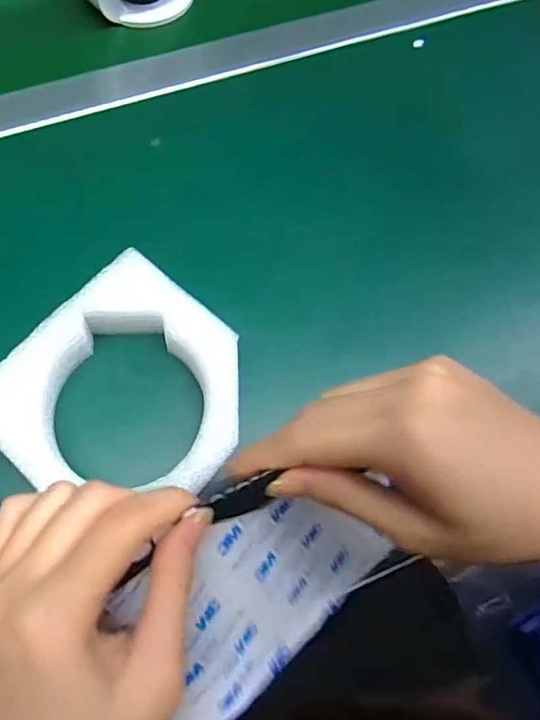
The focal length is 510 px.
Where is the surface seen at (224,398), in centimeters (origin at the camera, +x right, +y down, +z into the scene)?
(-2.6, 1.9, 26.0)

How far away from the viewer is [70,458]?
0.271 meters

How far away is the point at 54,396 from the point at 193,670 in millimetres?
150

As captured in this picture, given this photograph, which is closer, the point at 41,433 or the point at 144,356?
the point at 41,433

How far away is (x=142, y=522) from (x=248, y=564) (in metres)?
0.072

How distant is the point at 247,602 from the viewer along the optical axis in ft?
0.736

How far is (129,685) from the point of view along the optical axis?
152 mm

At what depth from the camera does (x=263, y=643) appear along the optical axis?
0.236 meters

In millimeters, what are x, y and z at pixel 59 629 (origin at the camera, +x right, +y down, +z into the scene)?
(-60, 74, 141)

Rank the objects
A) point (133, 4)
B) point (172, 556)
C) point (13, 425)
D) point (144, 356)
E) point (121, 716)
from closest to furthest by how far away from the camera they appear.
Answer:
point (121, 716), point (172, 556), point (13, 425), point (144, 356), point (133, 4)

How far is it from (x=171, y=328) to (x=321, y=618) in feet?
0.520

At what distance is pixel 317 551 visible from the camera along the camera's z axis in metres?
0.248

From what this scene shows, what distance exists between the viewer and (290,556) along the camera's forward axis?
23.8cm

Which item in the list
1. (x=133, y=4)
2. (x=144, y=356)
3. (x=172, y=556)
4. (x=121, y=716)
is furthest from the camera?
(x=133, y=4)

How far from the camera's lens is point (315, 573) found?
0.824ft

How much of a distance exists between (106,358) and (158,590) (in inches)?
6.17

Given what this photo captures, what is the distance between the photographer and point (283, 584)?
23.9 cm

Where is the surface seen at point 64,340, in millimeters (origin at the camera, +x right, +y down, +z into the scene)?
(-111, -10, 260)

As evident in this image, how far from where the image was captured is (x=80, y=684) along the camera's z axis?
5.67 inches

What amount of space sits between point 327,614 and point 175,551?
114 mm

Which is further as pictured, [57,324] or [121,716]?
[57,324]

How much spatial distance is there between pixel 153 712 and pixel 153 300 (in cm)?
18.0

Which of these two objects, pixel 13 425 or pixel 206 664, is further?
pixel 13 425
